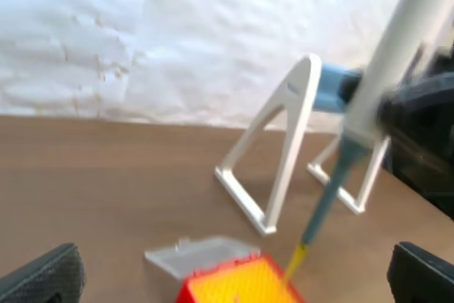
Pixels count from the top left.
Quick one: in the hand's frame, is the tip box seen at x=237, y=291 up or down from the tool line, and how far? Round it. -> down 0.21 m
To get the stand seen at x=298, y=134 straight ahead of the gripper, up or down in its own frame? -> down
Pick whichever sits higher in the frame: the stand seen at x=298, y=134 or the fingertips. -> the stand seen at x=298, y=134
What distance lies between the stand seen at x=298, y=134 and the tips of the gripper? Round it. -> 0.39 m
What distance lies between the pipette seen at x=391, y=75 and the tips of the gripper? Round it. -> 0.13 m
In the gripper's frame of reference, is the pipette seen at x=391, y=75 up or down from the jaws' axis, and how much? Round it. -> up 0.03 m
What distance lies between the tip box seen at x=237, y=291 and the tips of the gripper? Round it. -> 0.26 m
